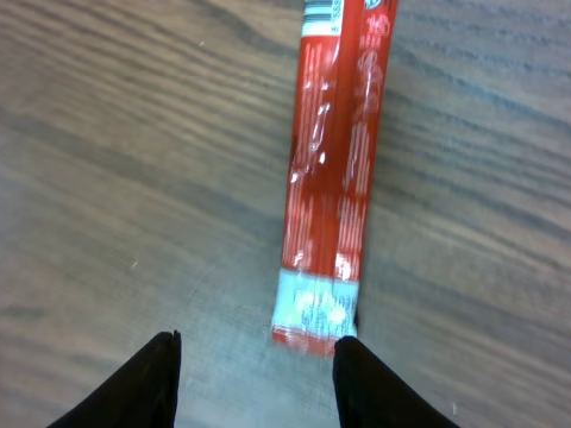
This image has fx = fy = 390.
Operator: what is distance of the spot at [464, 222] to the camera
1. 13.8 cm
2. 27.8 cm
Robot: 1
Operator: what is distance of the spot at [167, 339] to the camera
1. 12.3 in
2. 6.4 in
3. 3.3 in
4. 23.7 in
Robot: 3
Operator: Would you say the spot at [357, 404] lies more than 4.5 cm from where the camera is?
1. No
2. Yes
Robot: 2
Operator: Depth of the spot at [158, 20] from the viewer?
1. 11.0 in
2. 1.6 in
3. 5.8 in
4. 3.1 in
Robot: 3
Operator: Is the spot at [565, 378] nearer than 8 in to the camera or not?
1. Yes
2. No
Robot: 1
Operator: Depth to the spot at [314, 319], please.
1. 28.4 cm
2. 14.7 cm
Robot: 2
